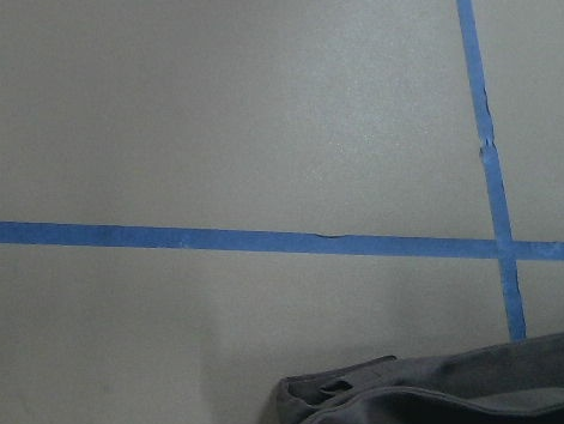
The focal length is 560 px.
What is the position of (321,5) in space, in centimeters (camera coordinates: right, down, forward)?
(2.2, -11.8, 31.9)

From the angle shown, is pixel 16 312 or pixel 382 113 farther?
pixel 382 113

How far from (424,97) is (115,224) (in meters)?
0.182

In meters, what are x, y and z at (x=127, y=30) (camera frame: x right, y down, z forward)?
(-0.081, -0.095, 0.287)

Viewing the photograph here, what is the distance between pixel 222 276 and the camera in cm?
26.0

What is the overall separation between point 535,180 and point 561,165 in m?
0.020

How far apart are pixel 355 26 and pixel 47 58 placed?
0.553ft

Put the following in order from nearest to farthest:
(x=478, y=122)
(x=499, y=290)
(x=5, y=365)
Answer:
(x=5, y=365), (x=499, y=290), (x=478, y=122)

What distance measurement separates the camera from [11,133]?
0.846 feet

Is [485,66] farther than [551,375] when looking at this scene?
Yes

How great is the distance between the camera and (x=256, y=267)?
265 millimetres

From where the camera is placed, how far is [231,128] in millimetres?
283

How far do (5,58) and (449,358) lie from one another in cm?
26.1

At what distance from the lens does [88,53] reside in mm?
279

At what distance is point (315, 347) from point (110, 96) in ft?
0.520

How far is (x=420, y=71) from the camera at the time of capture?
0.321m

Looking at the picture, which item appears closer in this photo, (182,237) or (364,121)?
(182,237)

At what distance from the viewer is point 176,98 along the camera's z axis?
0.282m

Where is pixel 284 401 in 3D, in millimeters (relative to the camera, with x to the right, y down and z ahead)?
(1, 84, 247)

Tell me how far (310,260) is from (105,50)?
149mm

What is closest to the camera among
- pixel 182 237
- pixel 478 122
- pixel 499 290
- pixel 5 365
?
pixel 5 365

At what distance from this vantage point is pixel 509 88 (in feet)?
1.087

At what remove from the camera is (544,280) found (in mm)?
298
